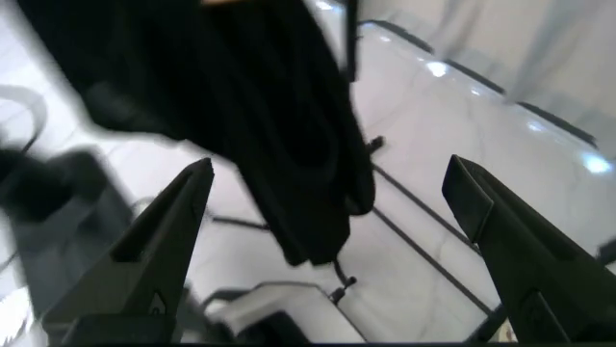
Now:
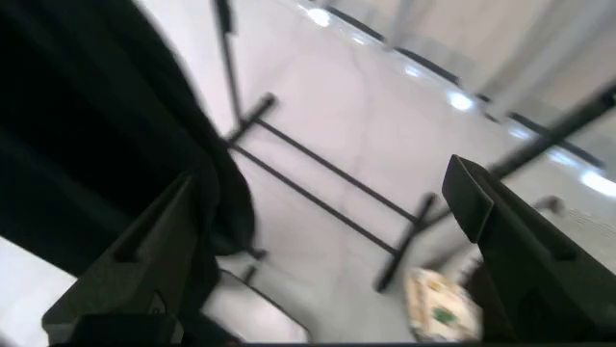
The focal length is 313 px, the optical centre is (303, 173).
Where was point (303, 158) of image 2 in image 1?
[404, 199]
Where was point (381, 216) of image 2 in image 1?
[481, 272]
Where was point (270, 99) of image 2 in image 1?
[379, 142]
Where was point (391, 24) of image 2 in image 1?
[513, 78]
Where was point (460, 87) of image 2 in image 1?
[596, 147]
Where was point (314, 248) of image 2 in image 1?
[402, 288]
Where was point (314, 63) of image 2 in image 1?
[426, 111]
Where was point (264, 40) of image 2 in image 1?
[381, 88]
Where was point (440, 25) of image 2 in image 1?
[574, 81]
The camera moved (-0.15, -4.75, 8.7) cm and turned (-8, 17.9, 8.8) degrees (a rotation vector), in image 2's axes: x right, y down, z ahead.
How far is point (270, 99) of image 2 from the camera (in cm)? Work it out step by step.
Same point in image 1: (379, 142)
Lens distortion: small
Without the rotation = (379, 142) rotated by (8, -17.9, -8.8) degrees = (272, 94)
Disparity in y = 94 − 99 = -5 px, too small to triangulate
Depth ≈ 125.3 cm
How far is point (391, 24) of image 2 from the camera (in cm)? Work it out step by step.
Same point in image 1: (513, 78)
Lens distortion: small
Without the rotation = (513, 78) rotated by (8, -17.9, -8.8) degrees = (382, 22)
Disparity in x = 382 − 391 = -9 px, too small to triangulate
Depth ≈ 134.6 cm
